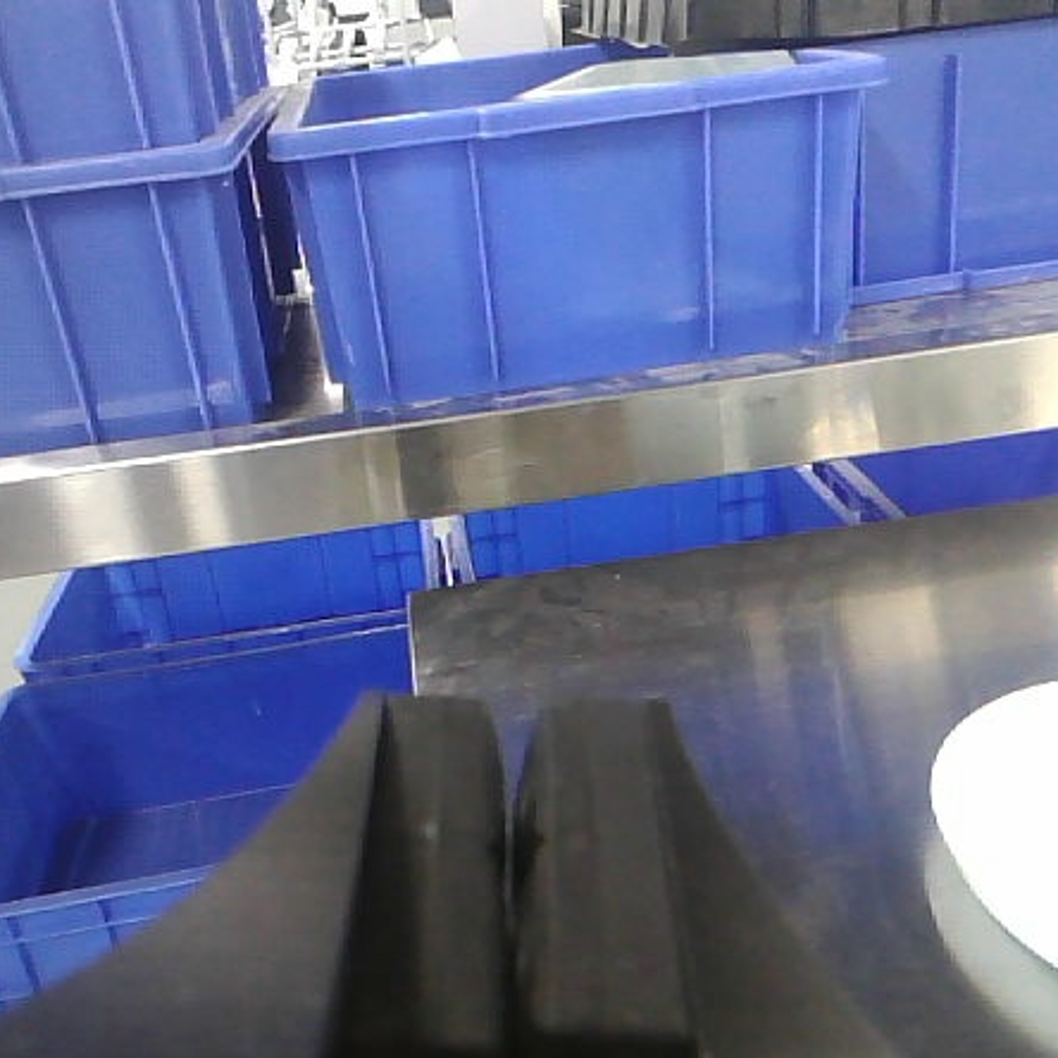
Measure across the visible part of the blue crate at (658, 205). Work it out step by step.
Physical span ≈ 31.8 cm
Edge pixels: (306, 248), (854, 182)
Span in the image = √((854 - 306)² + (248 - 182)²) = 552 px
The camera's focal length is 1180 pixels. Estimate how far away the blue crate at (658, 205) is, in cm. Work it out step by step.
Distance = focal length · physical span / span in the image = 1180 · 31.8 / 552 = 68.0 cm
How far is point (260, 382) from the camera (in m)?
0.699
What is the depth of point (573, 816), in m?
0.094
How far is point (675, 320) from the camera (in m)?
0.704
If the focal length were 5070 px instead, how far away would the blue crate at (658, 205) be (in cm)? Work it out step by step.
Distance = focal length · physical span / span in the image = 5070 · 31.8 / 552 = 292.1 cm
